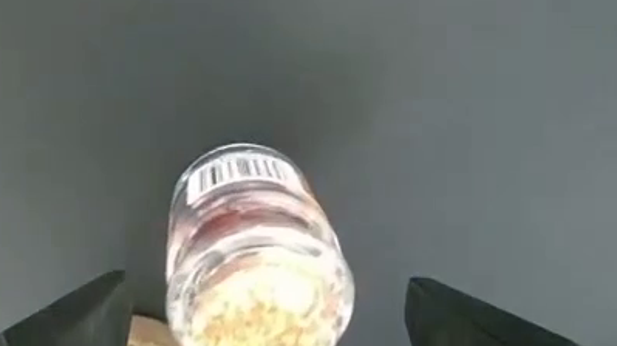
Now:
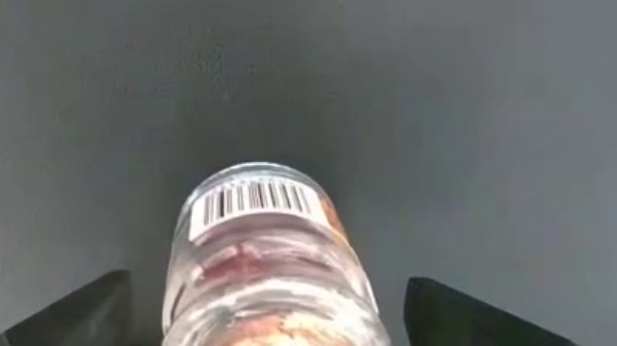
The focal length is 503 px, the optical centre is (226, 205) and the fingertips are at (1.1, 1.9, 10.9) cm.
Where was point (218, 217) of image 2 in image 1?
[211, 185]
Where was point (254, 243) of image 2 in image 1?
[240, 203]
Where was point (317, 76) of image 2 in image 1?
[290, 70]
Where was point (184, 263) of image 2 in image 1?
[183, 224]
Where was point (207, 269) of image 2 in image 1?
[203, 225]
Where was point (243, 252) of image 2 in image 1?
[231, 211]
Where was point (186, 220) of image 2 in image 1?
[182, 191]
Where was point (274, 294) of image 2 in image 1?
[258, 239]
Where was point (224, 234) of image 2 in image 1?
[217, 197]
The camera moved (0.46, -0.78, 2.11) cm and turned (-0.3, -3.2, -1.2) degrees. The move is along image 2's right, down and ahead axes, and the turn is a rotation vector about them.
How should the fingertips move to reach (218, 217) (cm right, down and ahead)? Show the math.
Same point in image 1: (211, 185)
Lens distortion: small
Without the rotation = (211, 185) rotated by (0.3, 3.2, 1.2) degrees = (240, 182)
Disparity in y = 182 − 217 = -35 px
Pixels from centre = 182 − 205 = -23 px
Depth = (focal length × move down − pixels from centre × move ahead) / disparity = (503 × (-0.78) − (-23) × 2.11) / (-35) = (-392.34 − (-48.53)) / (-35) = -343.81 / (-35) = 9.8 cm
Right of the camera = (x − centre x) × depth / focal length = (218 − 226) × 9.8 / 503 = -0.2 cm
Down from the camera = (y − centre y) × depth / focal length = (217 − 205) × 9.8 / 503 = 0.2 cm
From the fingertips = (right, down, depth) − fingertips = (-0.2, 0.2, 9.8) − (1.1, 1.9, 10.9) = (-1.3, -1.7, -1.1) cm
If I closed now, would that point be between the fingertips? no
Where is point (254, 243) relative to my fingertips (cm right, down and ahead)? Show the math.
Same point in image 1: (240, 203)
Lens distortion: small
Without the rotation = (240, 203) rotated by (0.3, 3.2, 1.2) degrees = (268, 201)
Disparity in y = 201 − 243 = -42 px
Pixels from centre = 201 − 205 = -4 px
Depth = (focal length × move down − pixels from centre × move ahead) / disparity = (503 × (-0.78) − (-4) × 2.11) / (-42) = (-392.34 − (-8.44)) / (-42) = -383.9 / (-42) = 9.1 cm
Right of the camera = (x − centre x) × depth / focal length = (254 − 226) × 9.1 / 503 = 0.5 cm
Down from the camera = (y − centre y) × depth / focal length = (243 − 205) × 9.1 / 503 = 0.7 cm
From the fingertips = (right, down, depth) − fingertips = (0.5, 0.7, 9.1) − (1.1, 1.9, 10.9) = (-0.6, -1.2, -1.8) cm
If I closed now, would that point be between the fingertips? maybe
